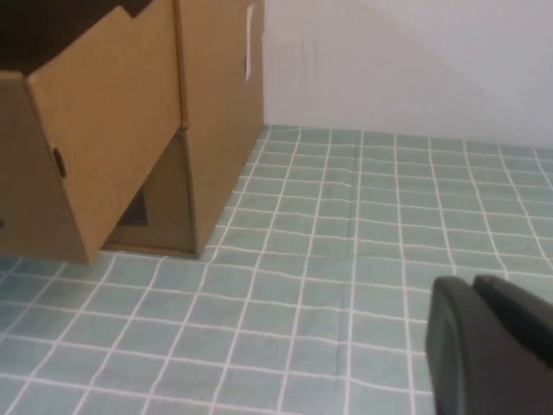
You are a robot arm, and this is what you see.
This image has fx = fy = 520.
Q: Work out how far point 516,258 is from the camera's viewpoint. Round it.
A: 0.54 m
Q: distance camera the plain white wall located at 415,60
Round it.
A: 0.73 m
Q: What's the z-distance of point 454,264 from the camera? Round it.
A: 0.53 m
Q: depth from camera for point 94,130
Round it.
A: 0.31 m
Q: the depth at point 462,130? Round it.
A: 0.77 m
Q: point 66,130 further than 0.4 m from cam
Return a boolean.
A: false
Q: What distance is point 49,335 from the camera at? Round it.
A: 0.45 m
